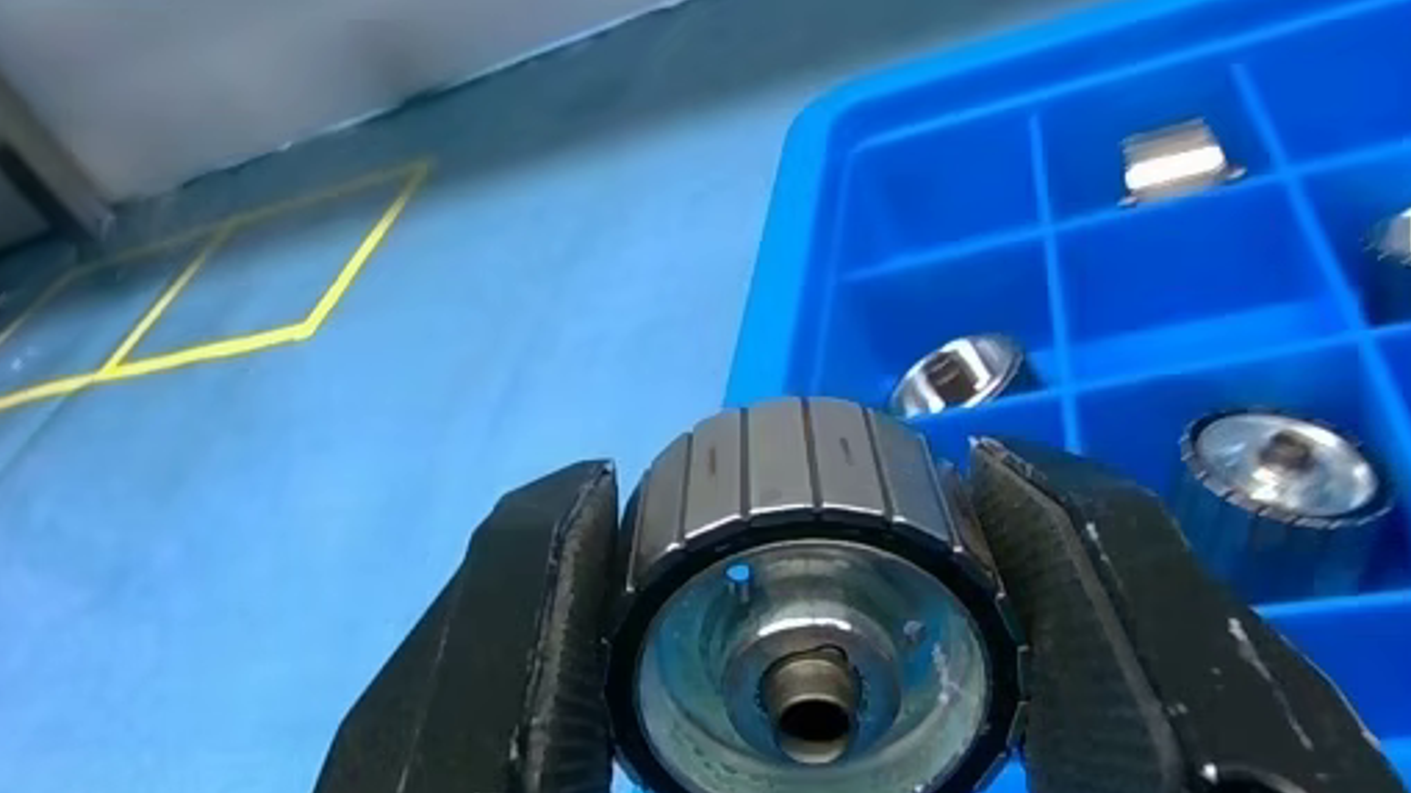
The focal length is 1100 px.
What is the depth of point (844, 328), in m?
0.247
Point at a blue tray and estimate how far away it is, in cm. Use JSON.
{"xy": [1359, 417], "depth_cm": 20.0}
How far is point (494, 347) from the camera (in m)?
0.431
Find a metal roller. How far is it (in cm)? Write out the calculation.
Location: (810, 672)
Opposite edges: (616, 625), (1013, 625)
Apparent span = 1013 - 616 = 397 px
Actual span ≈ 3.0 cm
Depth = focal length * actual span / apparent span = 1100 * 3.0 / 397 = 8.3 cm
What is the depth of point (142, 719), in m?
0.342
